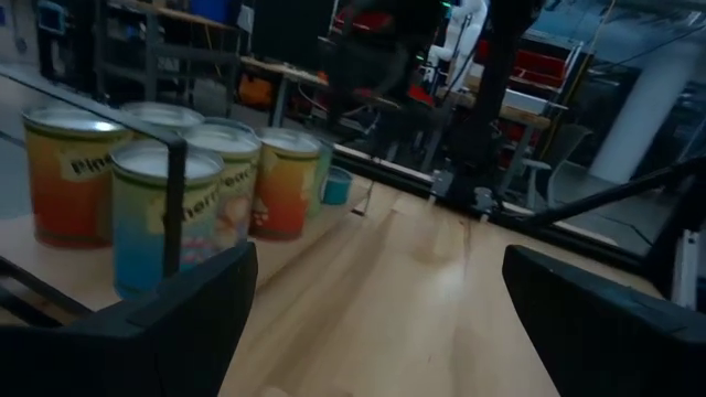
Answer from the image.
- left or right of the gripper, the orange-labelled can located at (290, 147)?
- Looks like left.
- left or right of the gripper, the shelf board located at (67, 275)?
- Looks like left.
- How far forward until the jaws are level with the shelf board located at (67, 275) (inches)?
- Looks like 4.9 inches.
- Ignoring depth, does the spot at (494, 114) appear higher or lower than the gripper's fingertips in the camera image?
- In the camera image, the spot at (494, 114) appears higher than the gripper's fingertips.
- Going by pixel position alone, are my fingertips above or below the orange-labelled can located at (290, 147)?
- The fingertips appear below the orange-labelled can located at (290, 147) in the 2D image.
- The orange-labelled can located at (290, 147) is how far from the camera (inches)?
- About 13.4 inches.
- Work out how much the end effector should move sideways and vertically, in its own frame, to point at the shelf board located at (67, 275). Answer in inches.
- Go 8.6 inches left and 3.2 inches down.
